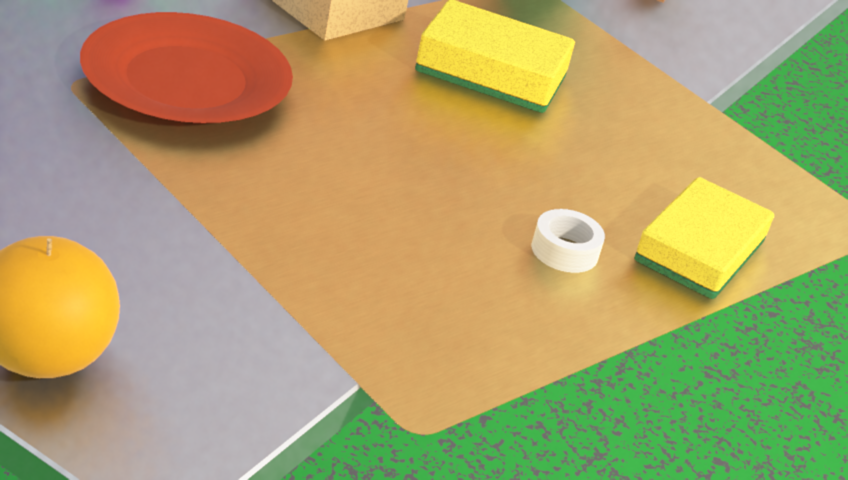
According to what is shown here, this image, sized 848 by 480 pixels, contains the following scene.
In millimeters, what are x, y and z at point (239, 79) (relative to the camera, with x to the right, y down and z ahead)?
(-140, -122, 1166)

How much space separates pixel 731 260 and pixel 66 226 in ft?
1.460

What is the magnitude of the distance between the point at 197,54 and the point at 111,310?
1.226 ft

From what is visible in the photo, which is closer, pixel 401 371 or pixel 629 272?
pixel 401 371

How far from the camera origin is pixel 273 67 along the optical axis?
117.3 centimetres

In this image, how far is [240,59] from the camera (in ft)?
3.886

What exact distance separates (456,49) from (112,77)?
0.884 ft

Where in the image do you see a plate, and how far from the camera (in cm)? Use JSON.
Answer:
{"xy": [186, 67], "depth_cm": 116.6}

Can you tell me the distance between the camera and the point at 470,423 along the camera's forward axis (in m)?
2.324

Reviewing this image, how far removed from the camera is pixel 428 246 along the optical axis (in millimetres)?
1046

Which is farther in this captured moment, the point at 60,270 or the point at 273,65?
the point at 273,65

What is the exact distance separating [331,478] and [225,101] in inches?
44.50

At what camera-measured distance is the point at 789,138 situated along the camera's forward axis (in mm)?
3209

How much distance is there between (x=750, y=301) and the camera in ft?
8.902

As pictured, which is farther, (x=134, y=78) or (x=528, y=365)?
(x=134, y=78)

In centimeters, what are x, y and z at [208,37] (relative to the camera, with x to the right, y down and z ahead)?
(-16.8, -15.7, 119.7)

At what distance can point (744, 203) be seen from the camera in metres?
1.114

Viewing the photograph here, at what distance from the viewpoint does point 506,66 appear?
1.204m
